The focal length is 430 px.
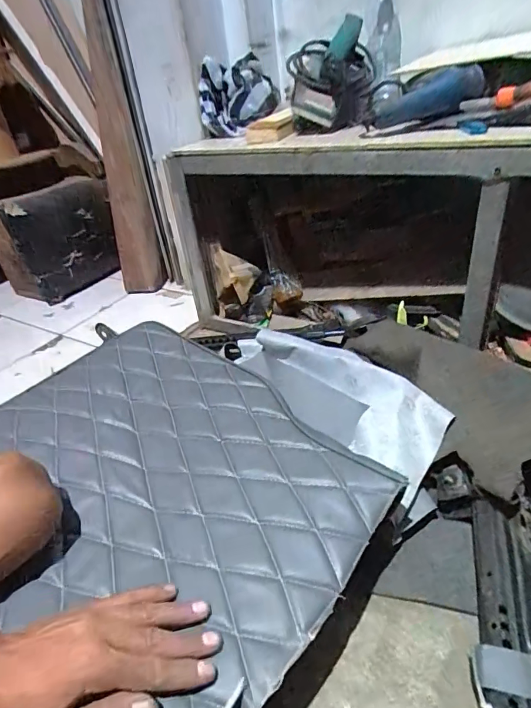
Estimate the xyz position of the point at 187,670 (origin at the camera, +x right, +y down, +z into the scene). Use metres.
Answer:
(-0.059, 0.236, 0.324)

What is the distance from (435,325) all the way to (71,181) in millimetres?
1101

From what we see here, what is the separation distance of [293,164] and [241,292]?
0.32 meters

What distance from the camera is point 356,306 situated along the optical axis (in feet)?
2.96

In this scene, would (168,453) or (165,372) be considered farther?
(165,372)

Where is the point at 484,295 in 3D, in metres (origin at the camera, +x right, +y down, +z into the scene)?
(0.355, -0.095, 0.703)

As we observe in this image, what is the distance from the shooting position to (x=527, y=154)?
21.59 inches

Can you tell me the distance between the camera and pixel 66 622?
1.102 feet

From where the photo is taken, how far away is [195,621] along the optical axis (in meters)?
0.36

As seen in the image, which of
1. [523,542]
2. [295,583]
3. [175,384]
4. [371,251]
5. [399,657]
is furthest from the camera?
[371,251]

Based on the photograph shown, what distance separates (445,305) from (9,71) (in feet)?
4.20

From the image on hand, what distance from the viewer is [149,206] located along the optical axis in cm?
113.6

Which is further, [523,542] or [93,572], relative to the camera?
[523,542]

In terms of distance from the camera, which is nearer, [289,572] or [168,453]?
[289,572]

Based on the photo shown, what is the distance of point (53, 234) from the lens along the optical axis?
1.14 meters

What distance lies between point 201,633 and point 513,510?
0.38 metres

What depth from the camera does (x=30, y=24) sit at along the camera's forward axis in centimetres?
102.6

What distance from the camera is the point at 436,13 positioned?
89.6 centimetres

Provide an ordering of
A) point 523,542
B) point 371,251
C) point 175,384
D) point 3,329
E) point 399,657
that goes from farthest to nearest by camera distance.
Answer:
1. point 3,329
2. point 371,251
3. point 175,384
4. point 523,542
5. point 399,657

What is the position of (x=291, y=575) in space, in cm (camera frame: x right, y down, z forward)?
(2.4, 20.3, 39.7)

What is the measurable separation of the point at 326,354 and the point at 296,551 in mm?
351

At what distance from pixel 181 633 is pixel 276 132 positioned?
2.528 ft

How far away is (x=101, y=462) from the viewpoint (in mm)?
526
